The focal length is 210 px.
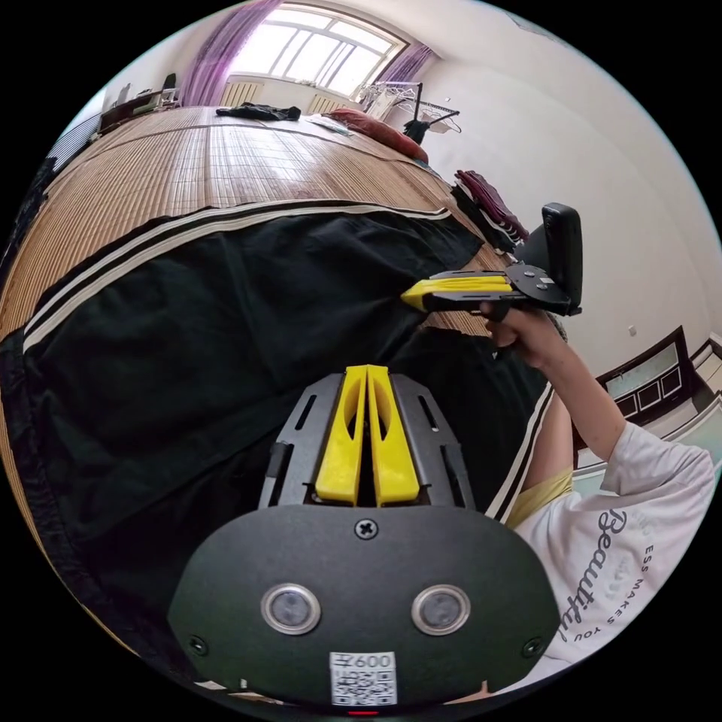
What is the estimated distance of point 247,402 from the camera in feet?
0.60

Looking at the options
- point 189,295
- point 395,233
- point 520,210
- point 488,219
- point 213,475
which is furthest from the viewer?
point 520,210

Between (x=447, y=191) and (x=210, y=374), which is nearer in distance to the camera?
(x=210, y=374)

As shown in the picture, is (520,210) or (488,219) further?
(520,210)

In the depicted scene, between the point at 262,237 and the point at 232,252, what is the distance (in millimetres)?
59

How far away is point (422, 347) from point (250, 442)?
25.1 cm

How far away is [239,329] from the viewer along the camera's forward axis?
0.674ft

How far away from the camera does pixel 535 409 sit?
0.48m

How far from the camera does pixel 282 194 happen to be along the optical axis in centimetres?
34.4

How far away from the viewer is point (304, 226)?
1.046ft

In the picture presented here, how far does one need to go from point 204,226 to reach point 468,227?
1.14 metres

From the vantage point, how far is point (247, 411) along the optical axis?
0.585ft

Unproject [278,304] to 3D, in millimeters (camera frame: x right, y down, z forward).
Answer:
(-107, -77, 242)

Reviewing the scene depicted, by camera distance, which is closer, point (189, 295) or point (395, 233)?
point (189, 295)

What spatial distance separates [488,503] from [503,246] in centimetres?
135.0

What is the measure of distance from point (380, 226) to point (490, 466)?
0.56 metres

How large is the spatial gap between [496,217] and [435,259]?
73.9 centimetres

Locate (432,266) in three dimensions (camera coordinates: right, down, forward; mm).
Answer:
(171, -260, 500)

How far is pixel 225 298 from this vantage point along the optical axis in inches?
8.14

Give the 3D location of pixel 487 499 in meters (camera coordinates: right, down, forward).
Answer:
(0.197, 0.212, 0.272)

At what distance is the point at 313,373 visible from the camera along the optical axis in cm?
22.7

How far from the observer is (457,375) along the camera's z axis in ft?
1.08

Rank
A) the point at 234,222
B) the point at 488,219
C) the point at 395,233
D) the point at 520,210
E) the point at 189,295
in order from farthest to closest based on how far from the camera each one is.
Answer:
the point at 520,210 > the point at 488,219 > the point at 395,233 > the point at 234,222 > the point at 189,295
